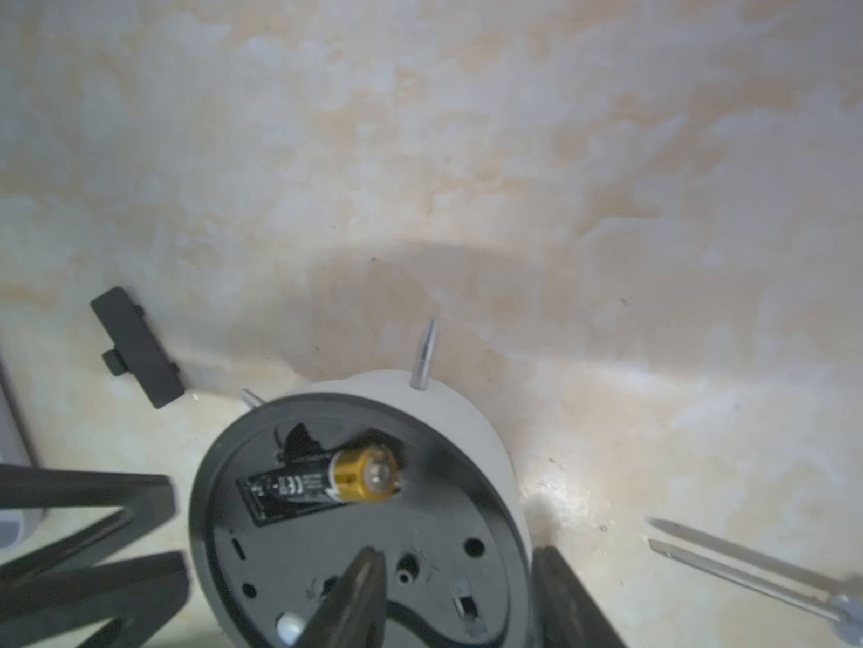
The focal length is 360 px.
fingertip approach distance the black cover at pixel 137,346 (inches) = 3.7
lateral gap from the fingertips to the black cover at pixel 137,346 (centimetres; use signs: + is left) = 16.3
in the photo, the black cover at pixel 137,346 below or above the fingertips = above
